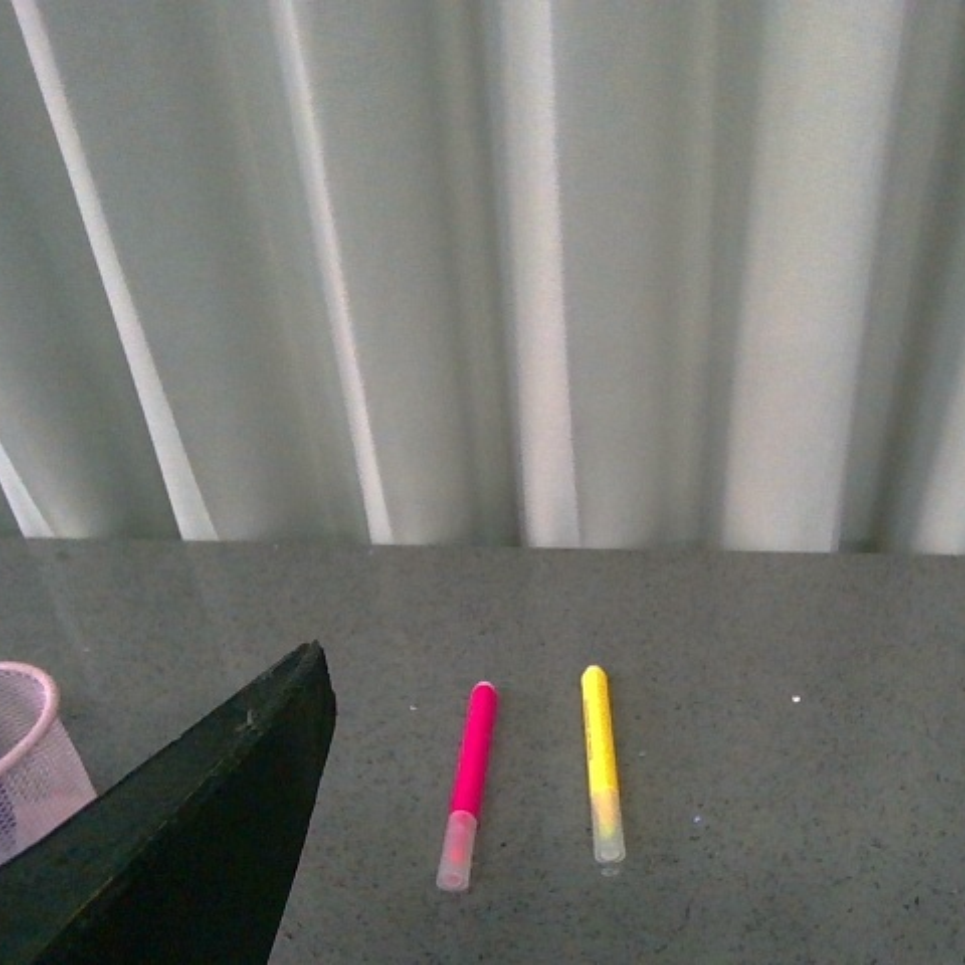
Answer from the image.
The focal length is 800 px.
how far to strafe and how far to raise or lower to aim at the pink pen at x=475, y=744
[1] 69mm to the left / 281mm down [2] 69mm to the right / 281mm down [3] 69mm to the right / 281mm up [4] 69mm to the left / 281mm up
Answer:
[1] 69mm to the left / 281mm down
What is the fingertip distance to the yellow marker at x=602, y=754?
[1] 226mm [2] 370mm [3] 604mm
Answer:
[2] 370mm
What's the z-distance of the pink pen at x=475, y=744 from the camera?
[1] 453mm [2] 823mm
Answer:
[1] 453mm
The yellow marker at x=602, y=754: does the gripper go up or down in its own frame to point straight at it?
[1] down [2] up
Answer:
[1] down
